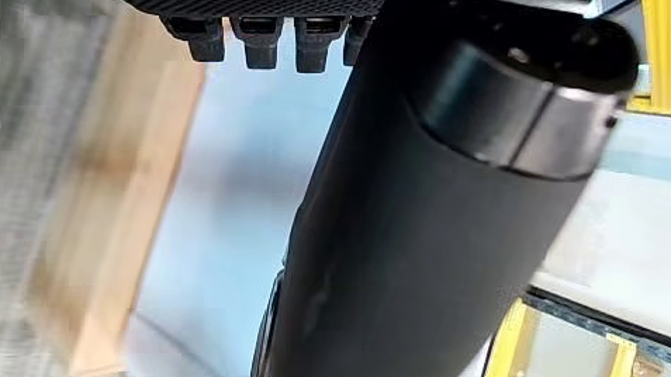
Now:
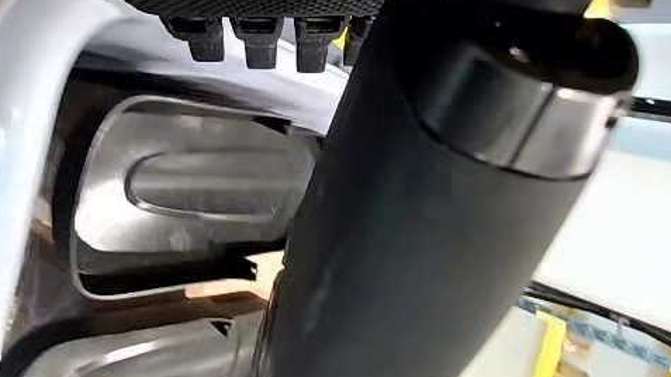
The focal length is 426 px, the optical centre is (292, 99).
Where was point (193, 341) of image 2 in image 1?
hidden
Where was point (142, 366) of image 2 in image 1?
hidden
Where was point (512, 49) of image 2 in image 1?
on the gripper
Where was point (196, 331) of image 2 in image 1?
hidden
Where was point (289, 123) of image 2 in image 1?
hidden
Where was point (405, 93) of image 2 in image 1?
on the gripper
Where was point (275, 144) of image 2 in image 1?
hidden
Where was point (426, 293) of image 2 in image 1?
on the gripper
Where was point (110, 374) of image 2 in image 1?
hidden
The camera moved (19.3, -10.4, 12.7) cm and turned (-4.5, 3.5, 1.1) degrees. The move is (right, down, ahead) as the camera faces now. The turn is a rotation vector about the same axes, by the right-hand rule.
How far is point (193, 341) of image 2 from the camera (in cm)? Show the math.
In image 1: hidden, so can't triangulate
Depth by eye ≈ 37.3 cm
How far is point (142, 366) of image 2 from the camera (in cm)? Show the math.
In image 1: hidden, so can't triangulate
Depth by eye ≈ 34.3 cm
